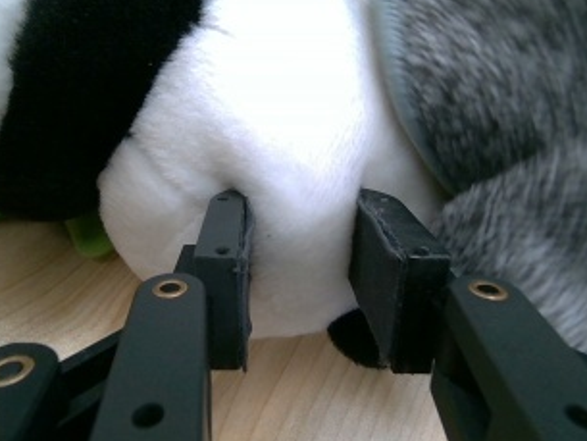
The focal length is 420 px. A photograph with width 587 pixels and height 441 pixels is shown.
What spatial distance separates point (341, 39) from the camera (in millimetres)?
117

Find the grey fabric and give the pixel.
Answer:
(545,103)

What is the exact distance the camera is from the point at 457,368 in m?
0.073

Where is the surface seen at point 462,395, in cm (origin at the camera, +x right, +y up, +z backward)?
(2.8, -2.9, -7.2)

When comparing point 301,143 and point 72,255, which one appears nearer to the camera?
point 301,143

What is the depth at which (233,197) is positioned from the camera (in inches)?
3.82

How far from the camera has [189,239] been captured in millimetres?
107

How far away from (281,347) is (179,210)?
0.087 metres

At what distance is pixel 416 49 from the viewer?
0.116 metres

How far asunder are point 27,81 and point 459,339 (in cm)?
11.2

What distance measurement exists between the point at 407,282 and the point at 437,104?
0.060 meters

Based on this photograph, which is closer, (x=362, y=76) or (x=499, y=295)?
(x=499, y=295)

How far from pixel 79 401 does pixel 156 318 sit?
0.017 metres

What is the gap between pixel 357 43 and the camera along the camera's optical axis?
0.118m

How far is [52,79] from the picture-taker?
0.332ft

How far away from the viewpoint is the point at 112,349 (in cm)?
6.9

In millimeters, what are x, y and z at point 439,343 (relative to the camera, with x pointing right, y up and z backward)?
(26, -22, -78)

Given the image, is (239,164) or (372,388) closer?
(239,164)
